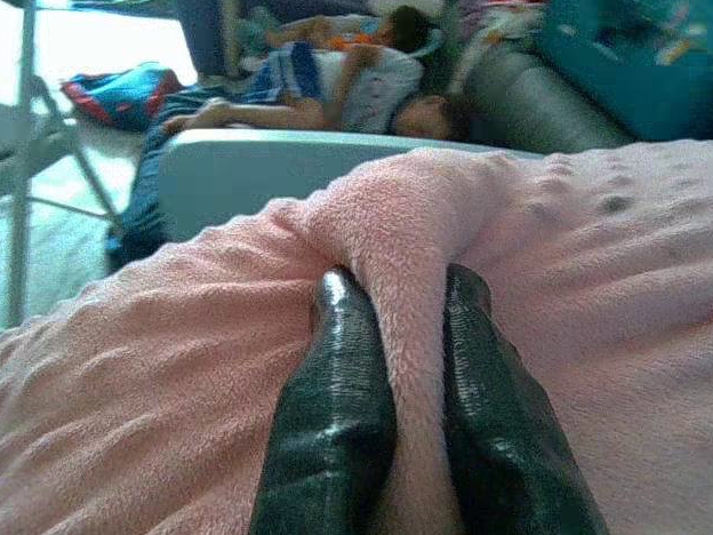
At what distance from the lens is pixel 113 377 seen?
0.10 meters

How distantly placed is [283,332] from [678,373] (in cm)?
7.9

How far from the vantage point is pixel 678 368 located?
8.6cm

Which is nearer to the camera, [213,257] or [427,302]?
[427,302]

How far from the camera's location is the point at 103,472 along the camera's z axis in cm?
8.5

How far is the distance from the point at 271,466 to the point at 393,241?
39 millimetres

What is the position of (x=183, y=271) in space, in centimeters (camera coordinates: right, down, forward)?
(-4.7, 0.1, 12.5)

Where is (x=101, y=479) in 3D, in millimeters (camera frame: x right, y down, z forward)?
(-47, 39, 85)

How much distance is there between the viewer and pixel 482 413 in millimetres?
57

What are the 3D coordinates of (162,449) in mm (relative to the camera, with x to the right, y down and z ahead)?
(-36, 34, 86)

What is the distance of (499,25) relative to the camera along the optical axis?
48.15 inches

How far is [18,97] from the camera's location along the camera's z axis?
0.63m

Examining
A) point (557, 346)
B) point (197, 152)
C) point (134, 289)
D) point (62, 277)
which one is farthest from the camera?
point (62, 277)

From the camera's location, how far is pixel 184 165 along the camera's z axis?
329 millimetres

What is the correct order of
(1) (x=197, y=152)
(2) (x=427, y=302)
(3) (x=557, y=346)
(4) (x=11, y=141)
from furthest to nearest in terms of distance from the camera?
(4) (x=11, y=141), (1) (x=197, y=152), (3) (x=557, y=346), (2) (x=427, y=302)

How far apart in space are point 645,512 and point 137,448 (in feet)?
0.29

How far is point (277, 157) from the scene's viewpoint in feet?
1.09

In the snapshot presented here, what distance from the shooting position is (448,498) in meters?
0.06

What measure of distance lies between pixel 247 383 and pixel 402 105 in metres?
1.10

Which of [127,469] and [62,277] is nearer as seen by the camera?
[127,469]

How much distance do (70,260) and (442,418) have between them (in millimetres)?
1141

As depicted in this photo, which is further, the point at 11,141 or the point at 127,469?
the point at 11,141

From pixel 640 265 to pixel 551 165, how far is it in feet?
0.19
